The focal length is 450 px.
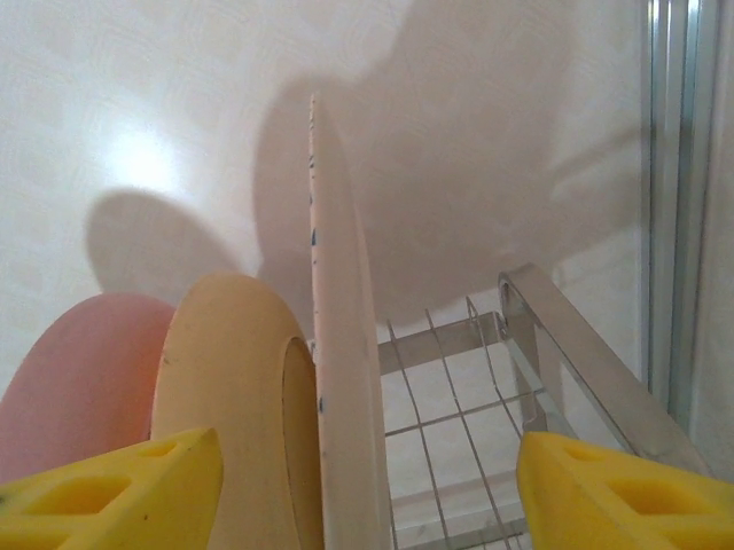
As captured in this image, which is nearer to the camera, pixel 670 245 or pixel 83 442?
pixel 83 442

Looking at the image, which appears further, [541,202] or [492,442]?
[492,442]

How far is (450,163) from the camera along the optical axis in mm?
339

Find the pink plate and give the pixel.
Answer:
(80, 367)

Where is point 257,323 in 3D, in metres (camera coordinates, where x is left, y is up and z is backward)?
(0.044, -0.018, -0.183)

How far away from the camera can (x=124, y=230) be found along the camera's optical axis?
13.57 inches

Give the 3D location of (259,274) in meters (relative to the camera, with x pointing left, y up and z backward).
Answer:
(0.089, 0.004, -0.374)

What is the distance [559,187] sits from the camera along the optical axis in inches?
14.03

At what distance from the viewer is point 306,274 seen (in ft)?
1.242

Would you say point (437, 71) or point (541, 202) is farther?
point (541, 202)

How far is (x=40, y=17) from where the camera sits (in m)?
0.270

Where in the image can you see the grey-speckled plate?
[338, 343]

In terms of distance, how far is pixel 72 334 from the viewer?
0.561 ft

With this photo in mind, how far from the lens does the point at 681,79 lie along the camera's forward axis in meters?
0.296

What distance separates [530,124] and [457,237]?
101 mm

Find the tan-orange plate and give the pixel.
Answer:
(231, 378)

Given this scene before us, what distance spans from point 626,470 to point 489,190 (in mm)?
303

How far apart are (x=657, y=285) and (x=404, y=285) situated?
0.712 feet

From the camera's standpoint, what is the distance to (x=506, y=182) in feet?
1.151

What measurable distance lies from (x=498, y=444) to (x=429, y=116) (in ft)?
1.224
